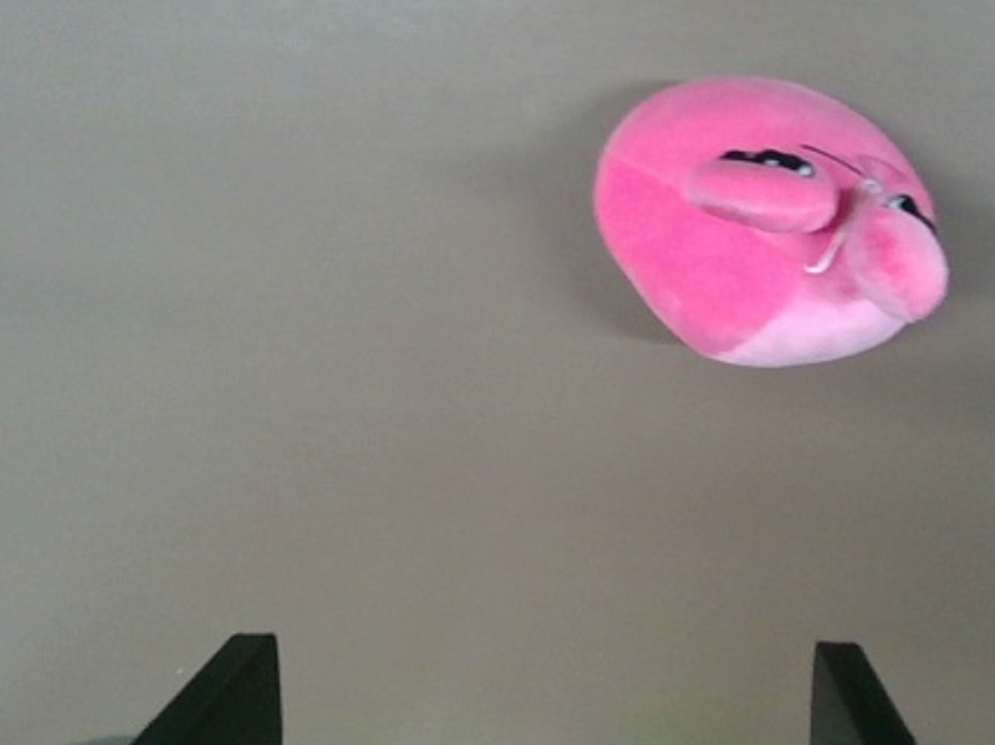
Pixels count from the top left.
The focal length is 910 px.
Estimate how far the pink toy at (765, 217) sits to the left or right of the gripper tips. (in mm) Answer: right by 74 millimetres
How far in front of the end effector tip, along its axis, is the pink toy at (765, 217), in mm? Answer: 205 millimetres
